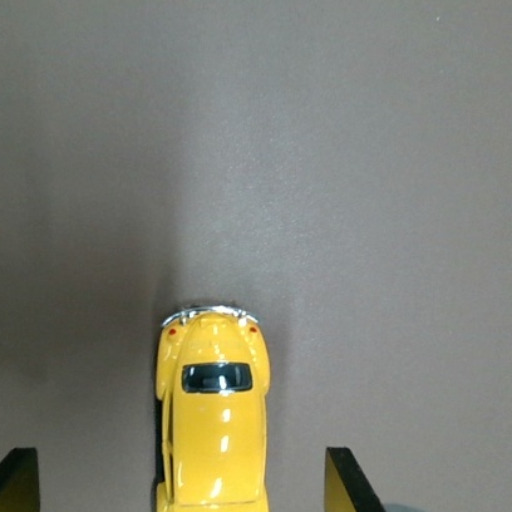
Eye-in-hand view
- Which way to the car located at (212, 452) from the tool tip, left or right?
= right
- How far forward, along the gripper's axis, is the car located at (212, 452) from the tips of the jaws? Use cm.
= 0.7
